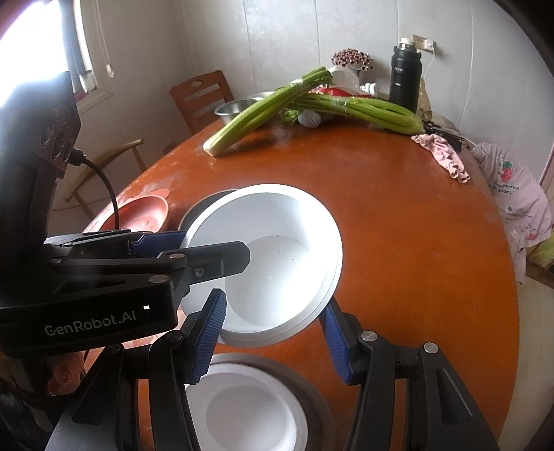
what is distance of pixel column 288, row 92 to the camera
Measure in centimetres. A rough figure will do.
46 cm
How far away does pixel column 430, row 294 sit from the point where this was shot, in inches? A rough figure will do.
8 in
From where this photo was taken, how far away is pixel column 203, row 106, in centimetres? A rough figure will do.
106 cm
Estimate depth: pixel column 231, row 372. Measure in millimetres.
131 mm
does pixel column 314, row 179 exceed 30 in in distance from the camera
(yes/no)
no
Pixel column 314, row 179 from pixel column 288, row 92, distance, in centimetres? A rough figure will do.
27 cm
